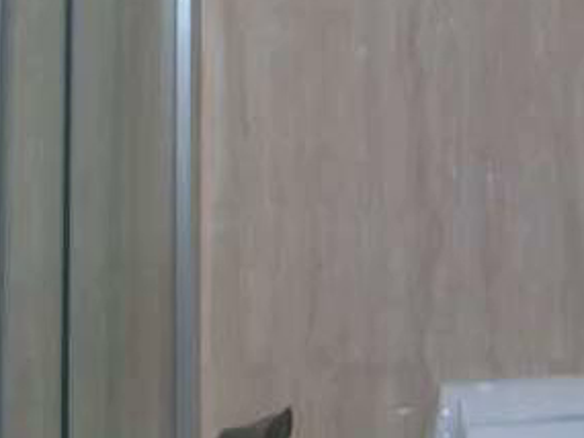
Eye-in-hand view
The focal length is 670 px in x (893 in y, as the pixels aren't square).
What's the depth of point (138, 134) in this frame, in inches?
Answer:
40.9 in.
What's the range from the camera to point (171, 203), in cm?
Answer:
108.0 cm.
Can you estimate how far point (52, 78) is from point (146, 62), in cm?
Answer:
26.0 cm.
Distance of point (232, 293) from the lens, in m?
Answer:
1.096 m.
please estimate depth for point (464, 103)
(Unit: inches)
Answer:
41.5 in.
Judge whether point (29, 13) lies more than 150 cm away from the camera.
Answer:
No.
